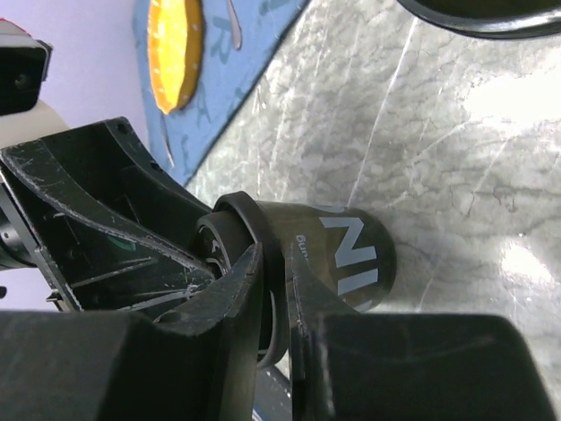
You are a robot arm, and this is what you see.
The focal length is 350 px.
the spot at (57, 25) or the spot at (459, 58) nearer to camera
The spot at (459, 58).
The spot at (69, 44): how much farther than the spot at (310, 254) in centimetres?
52.1 centimeters.
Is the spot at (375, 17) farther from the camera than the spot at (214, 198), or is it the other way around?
The spot at (214, 198).
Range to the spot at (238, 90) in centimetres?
35.9 centimeters.
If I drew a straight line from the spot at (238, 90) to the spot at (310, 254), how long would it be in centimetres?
24.2 centimeters.
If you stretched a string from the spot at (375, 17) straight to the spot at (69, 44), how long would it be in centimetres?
71.2 centimeters.
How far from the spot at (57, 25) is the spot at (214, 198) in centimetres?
53.7 centimeters.
